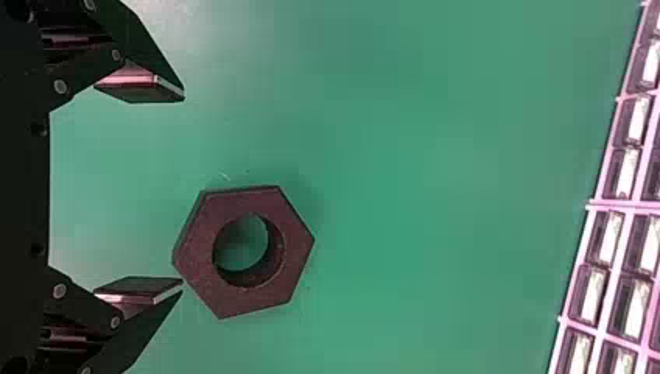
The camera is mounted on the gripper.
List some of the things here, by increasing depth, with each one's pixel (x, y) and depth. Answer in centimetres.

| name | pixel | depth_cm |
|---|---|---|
| dark brown hexagonal nut | [273, 281] | 24.0 |
| pink plastic grid tray | [609, 320] | 40.4 |

